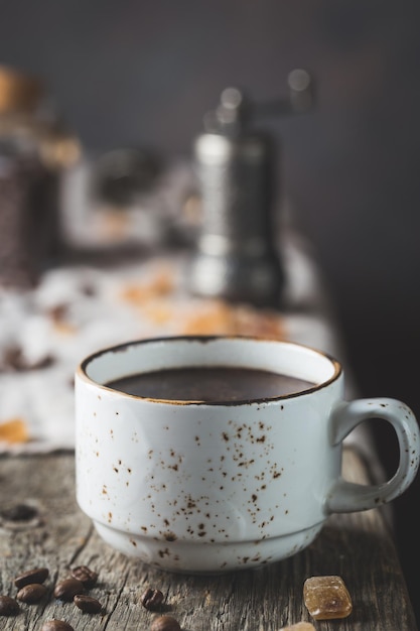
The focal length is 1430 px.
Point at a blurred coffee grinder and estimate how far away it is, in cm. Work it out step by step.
Pixel: (242, 199)
Edge pixels: (230, 299), (250, 100)
Size in the image = √((250 − 230)² + (299 − 100)²) = 200 px
True size ≈ 11.9 cm
Depth = focal length × true size / size in the image = 1430 × 11.9 / 200 = 85.1 cm
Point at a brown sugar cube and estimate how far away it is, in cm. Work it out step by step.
Pixel: (326, 598)
Edge pixels: (304, 584), (351, 612)
Size in the image = √((351 − 304)² + (612 − 584)²) = 55 px
True size ≈ 1.6 cm
Depth = focal length × true size / size in the image = 1430 × 1.6 / 55 = 41.6 cm
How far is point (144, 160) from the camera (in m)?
1.177
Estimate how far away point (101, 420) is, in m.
0.438
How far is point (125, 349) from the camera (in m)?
0.480
